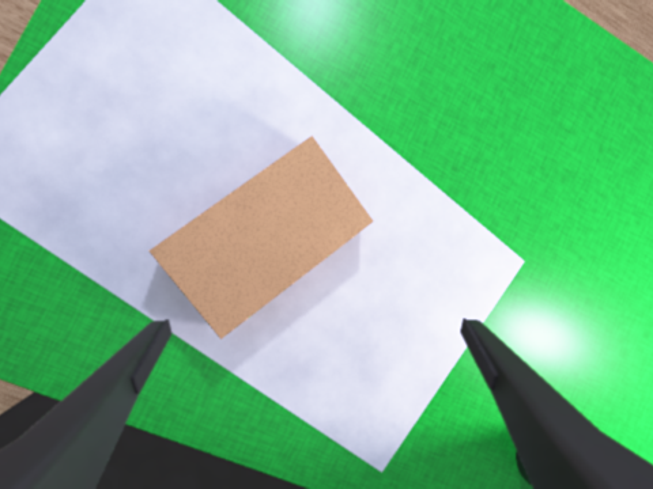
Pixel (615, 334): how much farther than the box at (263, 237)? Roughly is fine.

~5 in

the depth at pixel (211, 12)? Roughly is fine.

~14 in

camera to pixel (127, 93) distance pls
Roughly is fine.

~14 in

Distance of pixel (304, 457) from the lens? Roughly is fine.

~15 in

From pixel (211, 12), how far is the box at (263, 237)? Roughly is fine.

~9 in

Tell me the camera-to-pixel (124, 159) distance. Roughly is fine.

~14 in

